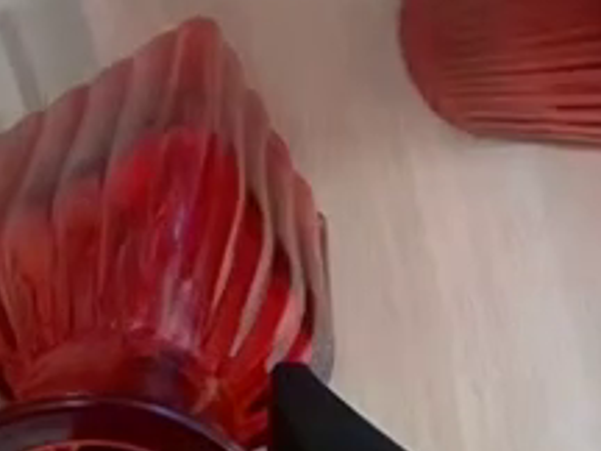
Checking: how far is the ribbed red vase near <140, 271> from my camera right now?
10.4 cm

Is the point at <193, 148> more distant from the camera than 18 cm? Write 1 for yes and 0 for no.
0

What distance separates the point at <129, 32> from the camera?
18.8 cm

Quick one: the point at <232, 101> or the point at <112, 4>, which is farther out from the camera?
the point at <112, 4>

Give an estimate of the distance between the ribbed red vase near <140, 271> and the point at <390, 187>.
10.8 cm

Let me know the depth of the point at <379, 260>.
20.6 cm

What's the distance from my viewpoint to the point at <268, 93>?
19.6 cm

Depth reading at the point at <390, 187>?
20.4 cm

